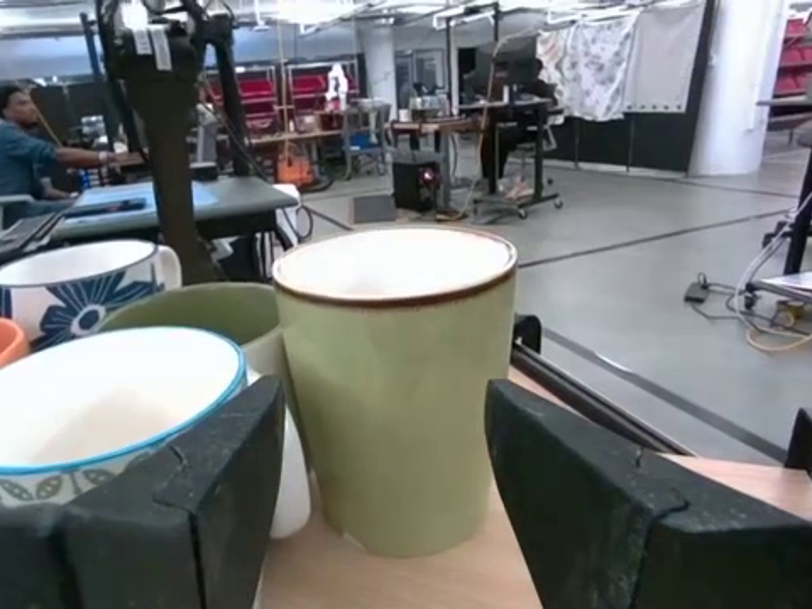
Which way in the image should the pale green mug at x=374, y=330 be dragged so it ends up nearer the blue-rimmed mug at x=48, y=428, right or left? Left
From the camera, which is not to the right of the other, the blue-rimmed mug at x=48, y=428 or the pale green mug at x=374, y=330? The blue-rimmed mug
